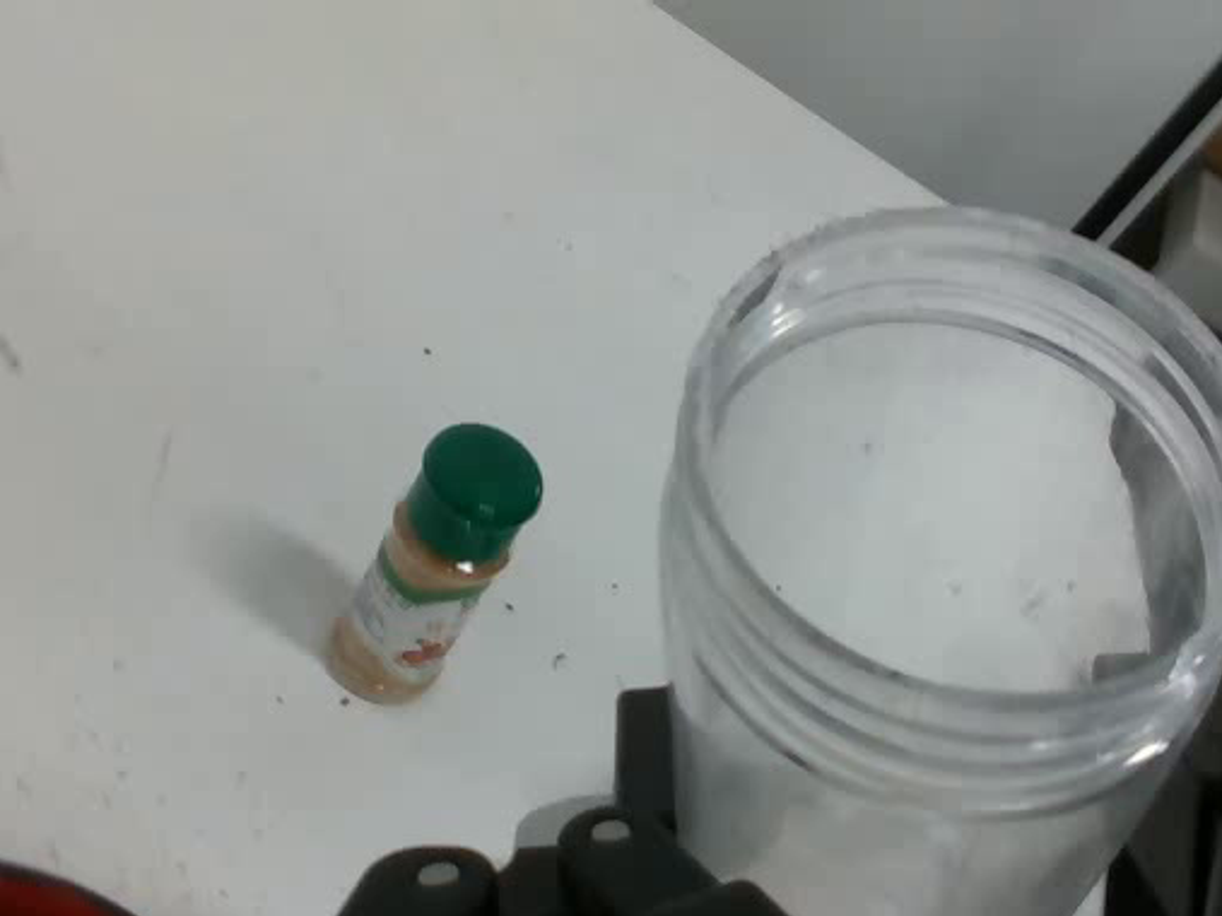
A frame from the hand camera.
1. Give me the depth of the green-capped spice bottle @ x=473, y=495. Give it in centimeters.
40.8 centimetres
2. Before the grasp: does the green-capped spice bottle @ x=473, y=495 fit within a 8 centimetres grip aperture? Yes or no?
yes
